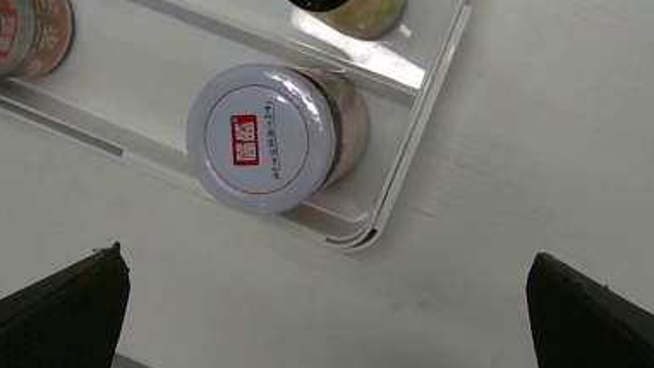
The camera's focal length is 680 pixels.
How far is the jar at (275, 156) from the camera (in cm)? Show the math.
True span ≈ 5.9 cm
Opposite edges: (271, 213), (283, 67)
Span in pixels = √((283 − 271)² + (213 − 67)²) = 146 px
Depth = focal length × true span ÷ span in pixels = 680 × 5.9 ÷ 146 = 27.5 cm
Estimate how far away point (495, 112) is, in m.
0.35
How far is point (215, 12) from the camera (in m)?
0.37
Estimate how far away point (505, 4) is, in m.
0.34
